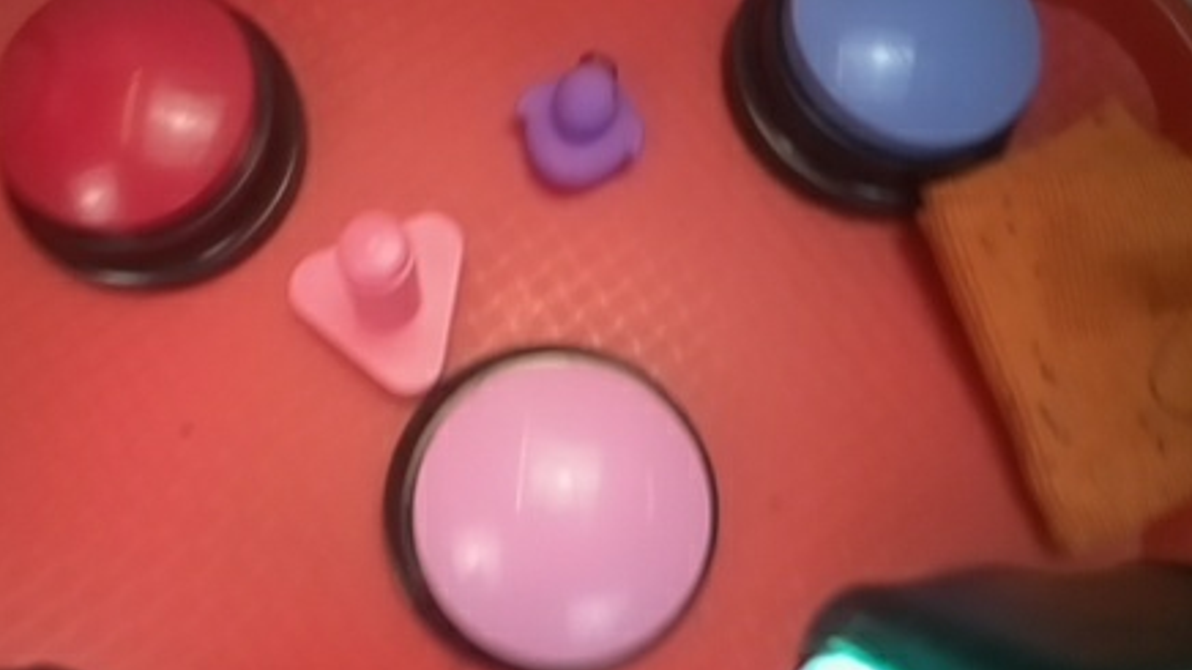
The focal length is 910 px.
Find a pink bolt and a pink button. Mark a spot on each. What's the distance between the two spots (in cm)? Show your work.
Pink bolt: at (381, 291), depth ≈ 20.4 cm
Pink button: at (556, 510), depth ≈ 21.1 cm
Difference in the image plane ≈ 6.4 cm
Depth difference = 21.1 − 20.4 = 0.7 cm
Total distance = √(difference in the image plane² + depth difference²) = √(6.4² + 0.7²) = 6.4 cm
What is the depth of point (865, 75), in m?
0.225
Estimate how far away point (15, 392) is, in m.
0.245
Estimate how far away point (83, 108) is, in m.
0.219
